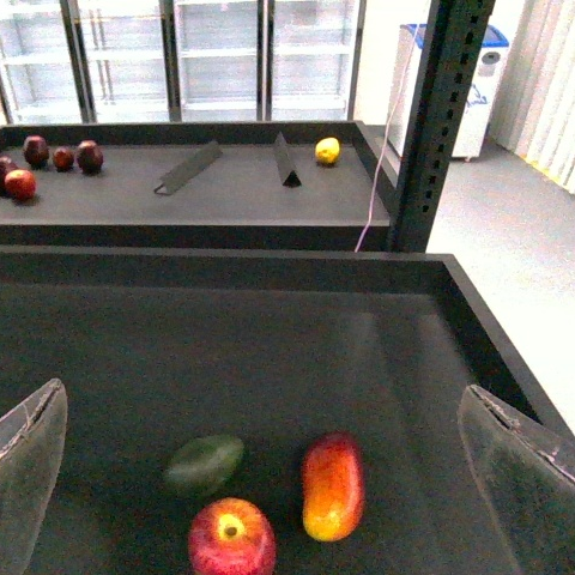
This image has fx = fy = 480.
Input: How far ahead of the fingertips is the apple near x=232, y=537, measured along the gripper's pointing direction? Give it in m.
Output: 0.182 meters
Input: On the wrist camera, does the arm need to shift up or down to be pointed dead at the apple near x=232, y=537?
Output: down
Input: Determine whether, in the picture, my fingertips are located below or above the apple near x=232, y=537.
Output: above
